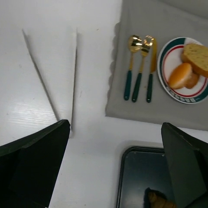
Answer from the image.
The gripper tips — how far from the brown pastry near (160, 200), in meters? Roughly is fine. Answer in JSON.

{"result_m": 0.38}

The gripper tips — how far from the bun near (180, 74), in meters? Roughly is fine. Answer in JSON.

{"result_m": 0.36}

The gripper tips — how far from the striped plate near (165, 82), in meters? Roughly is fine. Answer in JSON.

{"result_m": 0.36}

